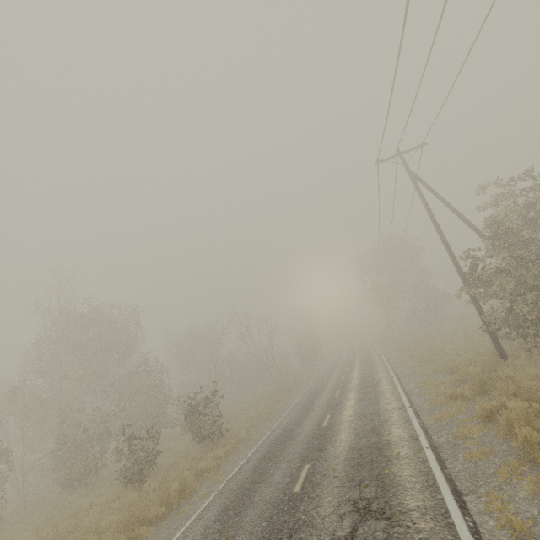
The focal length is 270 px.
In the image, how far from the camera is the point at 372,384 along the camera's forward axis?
16.6 meters

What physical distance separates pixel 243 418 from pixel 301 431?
1055cm

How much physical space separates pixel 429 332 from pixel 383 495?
2867cm

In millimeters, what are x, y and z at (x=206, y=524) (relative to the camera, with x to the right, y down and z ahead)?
(-1793, 7158, 7598)

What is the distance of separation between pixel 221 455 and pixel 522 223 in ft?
56.4

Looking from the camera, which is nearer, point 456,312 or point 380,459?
point 380,459

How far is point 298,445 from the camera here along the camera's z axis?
1078 centimetres

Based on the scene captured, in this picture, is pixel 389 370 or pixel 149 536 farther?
pixel 389 370

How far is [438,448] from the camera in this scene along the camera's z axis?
24.3 ft

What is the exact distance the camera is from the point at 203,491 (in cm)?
1019

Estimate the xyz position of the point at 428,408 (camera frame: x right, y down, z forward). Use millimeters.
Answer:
(6102, 5353, 10414)

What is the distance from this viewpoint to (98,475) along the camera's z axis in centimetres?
1903

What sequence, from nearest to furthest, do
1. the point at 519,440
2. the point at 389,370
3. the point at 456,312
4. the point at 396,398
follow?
the point at 519,440, the point at 396,398, the point at 389,370, the point at 456,312

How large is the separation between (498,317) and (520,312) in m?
2.69

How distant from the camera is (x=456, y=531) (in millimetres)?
4531

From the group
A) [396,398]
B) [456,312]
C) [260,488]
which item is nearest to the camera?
[260,488]

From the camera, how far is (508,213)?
36.1ft

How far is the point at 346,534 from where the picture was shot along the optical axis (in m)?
5.23

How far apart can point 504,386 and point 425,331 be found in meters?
27.9

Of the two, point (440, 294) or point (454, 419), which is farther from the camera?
point (440, 294)
